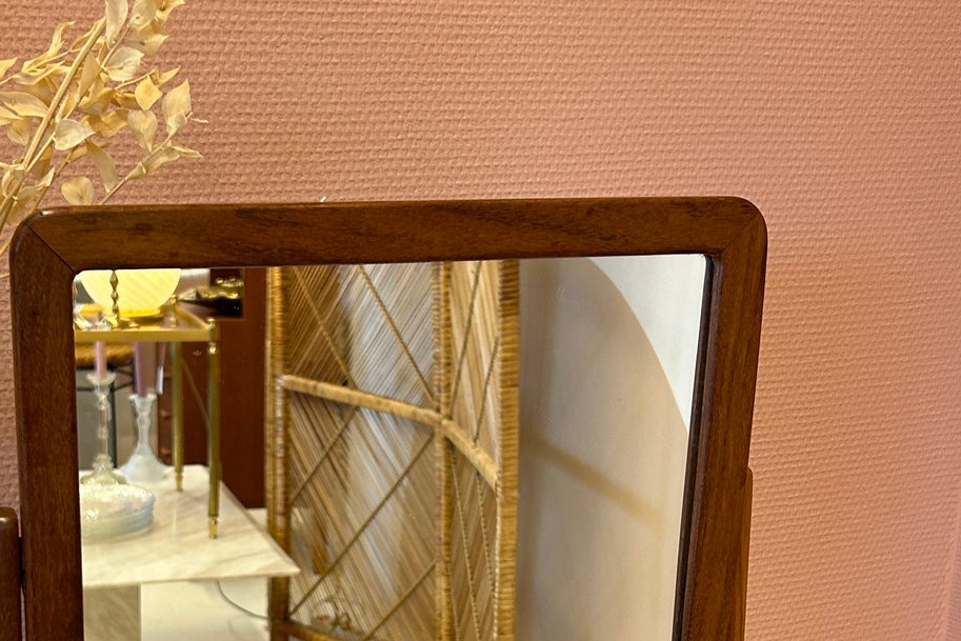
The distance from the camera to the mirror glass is 117.7 cm.
